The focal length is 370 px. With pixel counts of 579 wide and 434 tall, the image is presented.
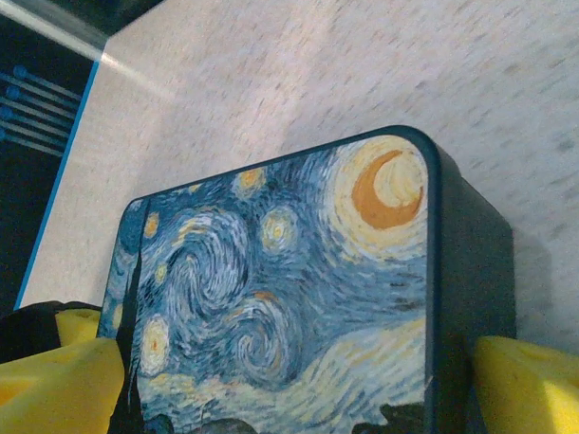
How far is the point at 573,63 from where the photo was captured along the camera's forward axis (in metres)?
0.139

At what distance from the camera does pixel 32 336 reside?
212 millimetres

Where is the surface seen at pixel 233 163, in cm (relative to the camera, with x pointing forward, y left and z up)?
(27.5, 4.1, 4.0)

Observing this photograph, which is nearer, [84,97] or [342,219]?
[342,219]

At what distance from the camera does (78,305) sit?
0.229m

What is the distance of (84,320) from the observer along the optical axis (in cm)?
21.2

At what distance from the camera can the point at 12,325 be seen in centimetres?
20.3

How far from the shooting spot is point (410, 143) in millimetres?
90

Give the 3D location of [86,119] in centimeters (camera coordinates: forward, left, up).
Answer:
(59.5, 32.7, 15.7)

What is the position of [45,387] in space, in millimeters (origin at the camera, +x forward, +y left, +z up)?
(68, 45, -32)

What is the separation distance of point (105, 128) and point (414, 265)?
532mm

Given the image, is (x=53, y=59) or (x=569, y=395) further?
(x=53, y=59)

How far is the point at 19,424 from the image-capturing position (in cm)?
6.1

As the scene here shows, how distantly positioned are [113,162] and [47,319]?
0.285 meters

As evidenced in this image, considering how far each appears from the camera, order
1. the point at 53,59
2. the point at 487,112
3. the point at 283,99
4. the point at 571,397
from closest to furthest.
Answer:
the point at 571,397 < the point at 487,112 < the point at 283,99 < the point at 53,59

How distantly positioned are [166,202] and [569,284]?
156mm

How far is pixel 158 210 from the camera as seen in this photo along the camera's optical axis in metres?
0.168

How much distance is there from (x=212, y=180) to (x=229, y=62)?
213 millimetres

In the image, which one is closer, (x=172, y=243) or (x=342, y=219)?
(x=342, y=219)

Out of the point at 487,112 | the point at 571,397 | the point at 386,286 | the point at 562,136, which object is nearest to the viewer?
the point at 571,397

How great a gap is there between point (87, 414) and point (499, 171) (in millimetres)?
157

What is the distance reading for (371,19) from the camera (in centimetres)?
21.6

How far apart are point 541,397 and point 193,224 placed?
0.389 feet
